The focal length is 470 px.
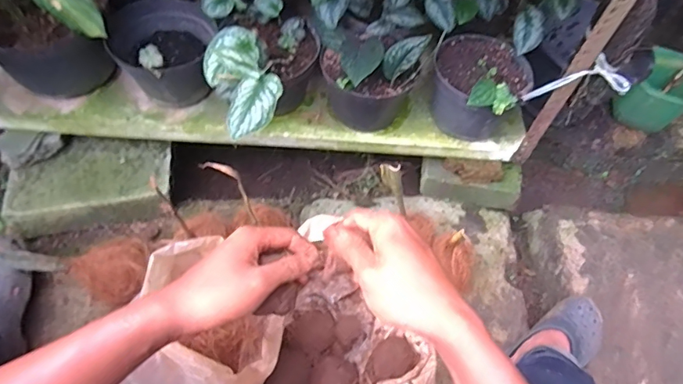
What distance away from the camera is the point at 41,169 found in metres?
0.903

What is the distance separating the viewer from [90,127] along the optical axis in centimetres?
87.8

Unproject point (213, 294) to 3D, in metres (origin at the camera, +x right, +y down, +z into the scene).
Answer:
(-0.101, 0.083, 0.398)

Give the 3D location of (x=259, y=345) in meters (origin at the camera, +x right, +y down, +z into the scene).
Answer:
(-0.111, 0.215, 0.685)

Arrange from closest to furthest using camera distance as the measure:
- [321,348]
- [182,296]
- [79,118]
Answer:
1. [182,296]
2. [321,348]
3. [79,118]

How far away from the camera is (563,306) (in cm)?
87.7

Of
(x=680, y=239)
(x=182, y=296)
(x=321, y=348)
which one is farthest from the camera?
(x=680, y=239)

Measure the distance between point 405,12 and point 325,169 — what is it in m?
0.443

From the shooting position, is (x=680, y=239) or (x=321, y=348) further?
(x=680, y=239)

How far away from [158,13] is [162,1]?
2.2 centimetres

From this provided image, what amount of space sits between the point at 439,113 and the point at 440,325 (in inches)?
22.13

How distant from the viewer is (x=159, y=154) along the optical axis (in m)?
0.955

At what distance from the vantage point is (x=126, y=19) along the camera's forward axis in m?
0.850

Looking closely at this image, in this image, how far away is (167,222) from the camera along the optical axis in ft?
3.080

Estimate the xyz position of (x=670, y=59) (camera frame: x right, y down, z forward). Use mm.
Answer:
(841, -340, 1109)

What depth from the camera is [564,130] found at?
3.642 ft

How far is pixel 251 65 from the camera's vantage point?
0.673 m

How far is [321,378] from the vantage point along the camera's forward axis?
0.771m

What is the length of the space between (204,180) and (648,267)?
998mm

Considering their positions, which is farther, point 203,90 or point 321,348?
point 203,90

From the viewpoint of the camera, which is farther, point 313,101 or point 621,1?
point 313,101

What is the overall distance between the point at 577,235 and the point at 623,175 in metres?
0.354

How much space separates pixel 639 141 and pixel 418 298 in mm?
1097
